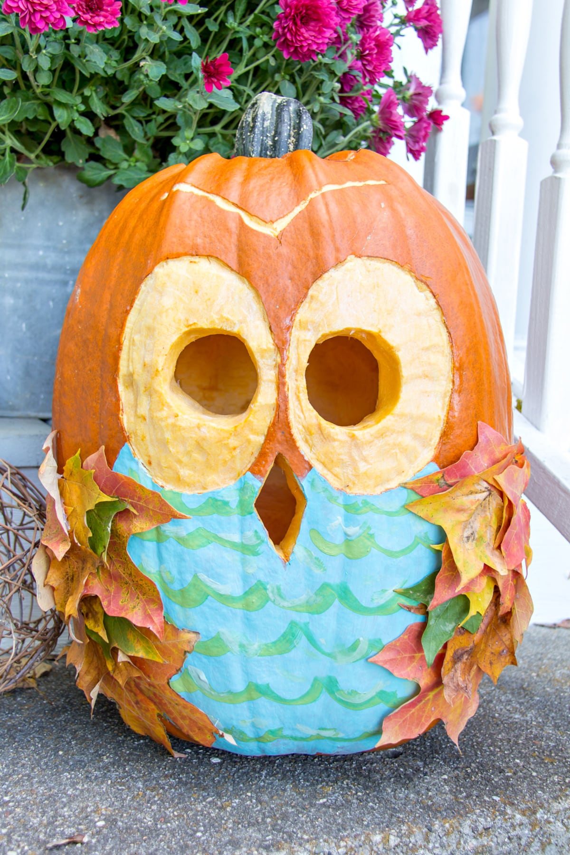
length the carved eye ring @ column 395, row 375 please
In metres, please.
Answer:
Maybe 0.15 metres.
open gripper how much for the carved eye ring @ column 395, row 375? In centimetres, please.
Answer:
The carved eye ring @ column 395, row 375: about 10 centimetres.
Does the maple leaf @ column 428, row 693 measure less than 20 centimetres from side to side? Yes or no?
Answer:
Yes
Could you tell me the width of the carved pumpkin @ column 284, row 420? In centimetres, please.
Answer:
Around 29 centimetres across.
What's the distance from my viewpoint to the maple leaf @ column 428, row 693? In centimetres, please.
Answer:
About 68 centimetres from the camera.
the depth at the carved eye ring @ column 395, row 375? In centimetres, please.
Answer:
66 centimetres from the camera.
